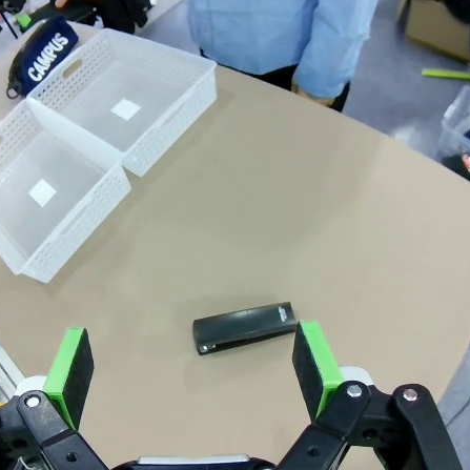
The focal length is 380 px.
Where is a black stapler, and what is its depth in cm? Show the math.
Position in the image: (245, 326)
Edge pixels: (193, 339), (293, 314)
Span in pixels = √((293 - 193)² + (339 - 314)²) = 103 px
Real span ≈ 11.4 cm
Depth = focal length · real span / span in pixels = 380 · 11.4 / 103 = 42.1 cm
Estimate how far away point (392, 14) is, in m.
1.951
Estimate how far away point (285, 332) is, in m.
0.414
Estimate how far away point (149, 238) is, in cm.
52.7
